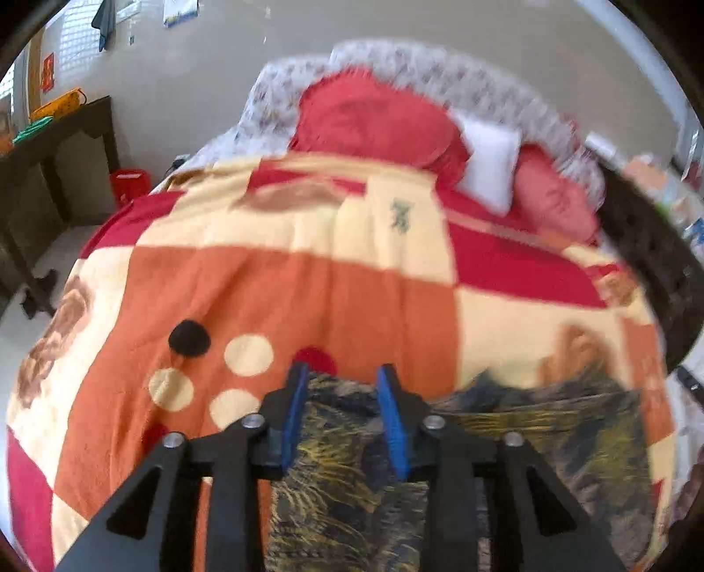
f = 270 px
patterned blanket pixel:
[273, 286]
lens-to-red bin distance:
964 mm
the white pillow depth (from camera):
557 mm
